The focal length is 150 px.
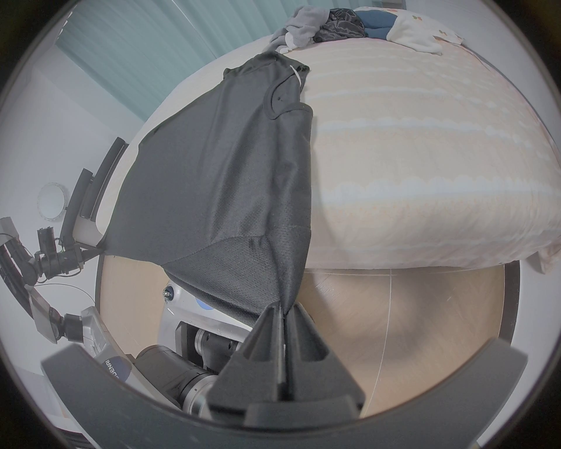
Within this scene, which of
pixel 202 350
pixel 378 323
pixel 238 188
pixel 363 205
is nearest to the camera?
pixel 363 205

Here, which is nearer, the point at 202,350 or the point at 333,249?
the point at 333,249

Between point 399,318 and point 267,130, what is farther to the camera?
point 399,318

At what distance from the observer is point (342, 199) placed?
11.9 cm

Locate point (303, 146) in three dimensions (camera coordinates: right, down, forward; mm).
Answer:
(21, -70, 126)

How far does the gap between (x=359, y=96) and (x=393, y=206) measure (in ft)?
0.493

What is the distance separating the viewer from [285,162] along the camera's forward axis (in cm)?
12.9

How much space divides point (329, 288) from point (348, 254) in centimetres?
34.2

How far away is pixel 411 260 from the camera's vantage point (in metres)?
0.178

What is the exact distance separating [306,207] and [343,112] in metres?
0.126

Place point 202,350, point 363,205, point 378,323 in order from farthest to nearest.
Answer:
1. point 378,323
2. point 202,350
3. point 363,205

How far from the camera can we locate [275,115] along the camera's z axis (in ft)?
0.519

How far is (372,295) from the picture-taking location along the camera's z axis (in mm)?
407

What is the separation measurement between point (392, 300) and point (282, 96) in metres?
0.581

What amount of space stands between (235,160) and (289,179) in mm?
79

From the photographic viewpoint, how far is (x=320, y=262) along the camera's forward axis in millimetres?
227

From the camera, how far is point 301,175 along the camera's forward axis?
4.69 inches

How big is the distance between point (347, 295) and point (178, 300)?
0.503 meters

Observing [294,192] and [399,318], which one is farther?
[399,318]

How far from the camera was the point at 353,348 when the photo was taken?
36.6 cm

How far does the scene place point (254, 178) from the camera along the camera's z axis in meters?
0.146

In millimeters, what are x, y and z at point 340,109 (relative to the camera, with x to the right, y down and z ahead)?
(70, -134, 143)

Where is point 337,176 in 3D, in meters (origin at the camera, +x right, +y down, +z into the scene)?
(0.049, -0.041, 0.122)
